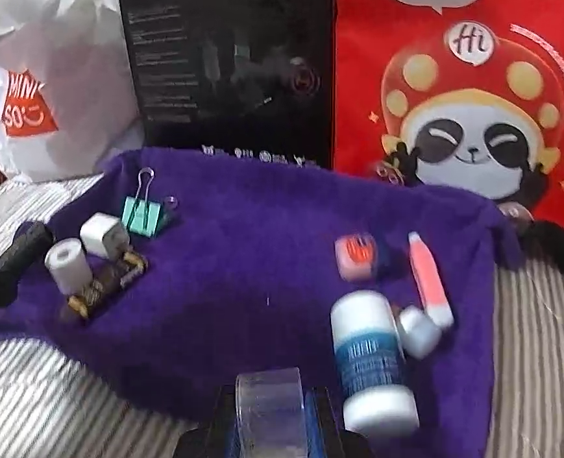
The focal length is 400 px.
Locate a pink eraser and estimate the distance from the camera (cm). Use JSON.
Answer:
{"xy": [355, 256], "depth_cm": 26.2}

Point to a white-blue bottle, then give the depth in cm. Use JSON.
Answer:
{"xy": [371, 363], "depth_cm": 17.8}

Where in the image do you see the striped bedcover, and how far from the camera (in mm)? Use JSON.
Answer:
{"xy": [19, 428], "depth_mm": 187}

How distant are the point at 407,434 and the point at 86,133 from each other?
0.408 metres

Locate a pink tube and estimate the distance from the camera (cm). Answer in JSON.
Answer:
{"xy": [428, 276], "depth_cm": 25.5}

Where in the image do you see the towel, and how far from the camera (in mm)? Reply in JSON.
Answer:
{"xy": [240, 259], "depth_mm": 292}

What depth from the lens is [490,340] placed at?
18.8 centimetres

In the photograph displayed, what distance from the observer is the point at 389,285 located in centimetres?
26.4

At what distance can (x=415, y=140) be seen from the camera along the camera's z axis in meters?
0.303

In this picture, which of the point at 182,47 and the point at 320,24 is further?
the point at 182,47

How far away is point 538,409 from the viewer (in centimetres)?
18.6

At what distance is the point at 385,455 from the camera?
0.477 ft

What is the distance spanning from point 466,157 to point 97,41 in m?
0.363

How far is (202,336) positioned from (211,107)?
23.3 centimetres

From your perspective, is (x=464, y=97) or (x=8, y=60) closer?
(x=464, y=97)

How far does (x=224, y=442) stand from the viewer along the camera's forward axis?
0.281ft

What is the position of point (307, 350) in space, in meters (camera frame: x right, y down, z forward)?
(0.015, 0.071, 0.225)

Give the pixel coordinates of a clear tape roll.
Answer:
(269,413)

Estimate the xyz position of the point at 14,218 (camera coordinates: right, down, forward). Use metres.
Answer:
(-0.301, -0.024, 0.381)

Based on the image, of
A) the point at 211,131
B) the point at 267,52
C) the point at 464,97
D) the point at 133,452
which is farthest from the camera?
the point at 211,131

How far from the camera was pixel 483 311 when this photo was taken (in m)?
0.206

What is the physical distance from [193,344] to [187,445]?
15.2 cm

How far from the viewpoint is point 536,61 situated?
0.759 feet
